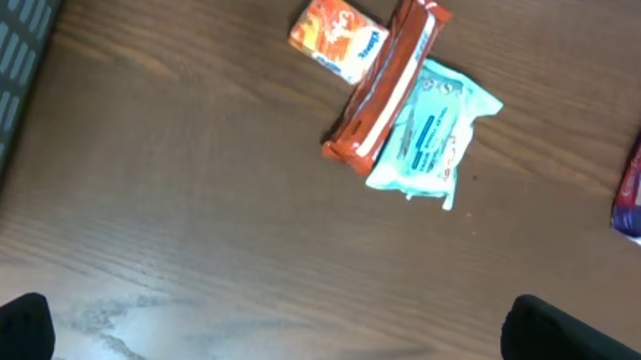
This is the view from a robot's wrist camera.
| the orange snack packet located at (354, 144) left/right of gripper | Right |
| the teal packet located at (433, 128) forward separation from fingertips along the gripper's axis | 31.0 cm |
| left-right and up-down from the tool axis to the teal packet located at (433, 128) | 13.7 cm to the right, 9.0 cm down |
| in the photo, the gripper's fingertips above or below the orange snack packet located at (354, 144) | Below |
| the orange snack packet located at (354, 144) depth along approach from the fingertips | 30.5 cm |
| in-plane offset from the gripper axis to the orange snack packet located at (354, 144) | 6.9 cm to the right, 10.4 cm down |
